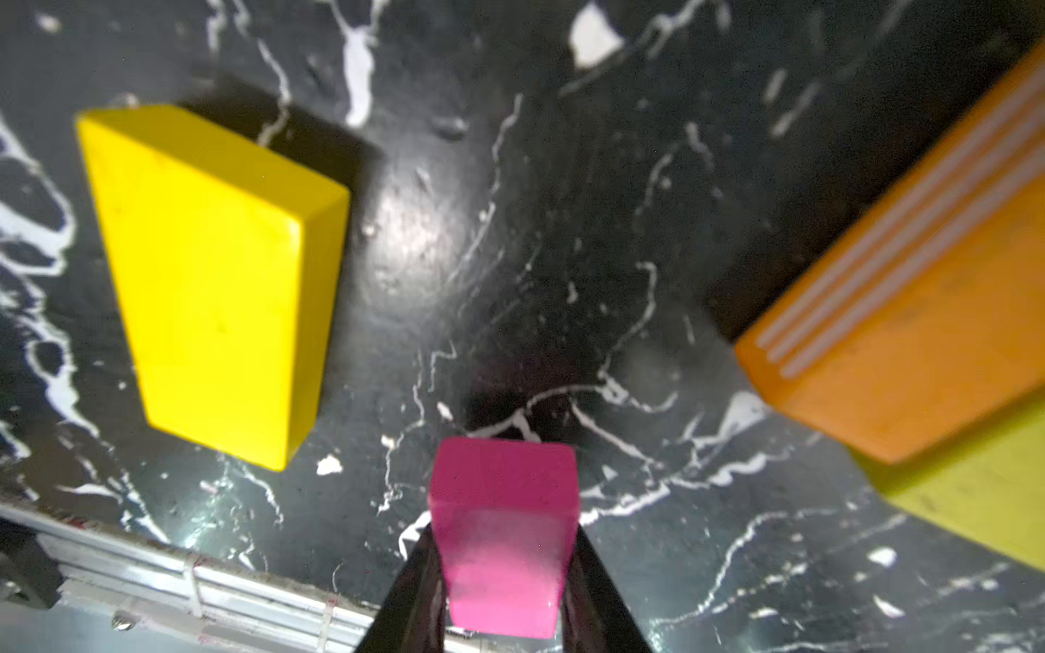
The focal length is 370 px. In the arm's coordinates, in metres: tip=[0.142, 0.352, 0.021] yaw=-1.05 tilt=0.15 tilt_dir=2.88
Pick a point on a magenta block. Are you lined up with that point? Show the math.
Magenta block: pixel (503, 509)
Going straight down, the gripper lands at: (509, 539)
Gap right in the image ~ 0.000 m
Gap up in the image ~ 0.030 m
Image right, in the arm's axes = (cos(yaw), sin(yaw)) = (cos(-1.05), sin(-1.05)) = (0.498, -0.867)
Image up, in the arm's axes = (-sin(yaw), cos(yaw)) = (0.867, 0.498)
Move = gap right * image right + gap up * image up = 0.000 * (0.498, -0.867) + 0.030 * (0.867, 0.498) = (0.026, 0.015) m
Target = tip + move = (0.142, 0.352) + (0.026, 0.015) = (0.168, 0.367) m
Distance to move = sqrt(0.026**2 + 0.015**2) = 0.030 m
Lined up (within 0.02 m)? 0.030 >= 0.02, so no
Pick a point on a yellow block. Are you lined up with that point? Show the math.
Yellow block: pixel (215, 283)
Going straight down, the gripper lands at: (509, 539)
Gap right in the image ~ -0.046 m
Gap up in the image ~ 0.069 m
Image right, in the arm's axes = (cos(yaw), sin(yaw)) = (cos(-1.05), sin(-1.05)) = (0.498, -0.867)
Image up, in the arm's axes = (-sin(yaw), cos(yaw)) = (0.867, 0.498)
Move = gap right * image right + gap up * image up = -0.046 * (0.498, -0.867) + 0.069 * (0.867, 0.498) = (0.037, 0.074) m
Target = tip + move = (0.142, 0.352) + (0.037, 0.074) = (0.179, 0.426) m
Distance to move = sqrt(0.037**2 + 0.074**2) = 0.083 m
Lined up (within 0.02 m)? 0.083 >= 0.02, so no
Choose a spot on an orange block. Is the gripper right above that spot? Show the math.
Orange block: pixel (905, 316)
Going straight down, the gripper lands at: (509, 539)
Gap right in the image ~ 0.052 m
Gap up in the image ~ 0.069 m
Image right, in the arm's axes = (cos(yaw), sin(yaw)) = (cos(-1.05), sin(-1.05)) = (0.498, -0.867)
Image up, in the arm's axes = (-sin(yaw), cos(yaw)) = (0.867, 0.498)
Move = gap right * image right + gap up * image up = 0.052 * (0.498, -0.867) + 0.069 * (0.867, 0.498) = (0.086, -0.011) m
Target = tip + move = (0.142, 0.352) + (0.086, -0.011) = (0.228, 0.341) m
Distance to move = sqrt(0.086**2 + (-0.011)**2) = 0.087 m
Lined up (within 0.02 m)? 0.087 >= 0.02, so no
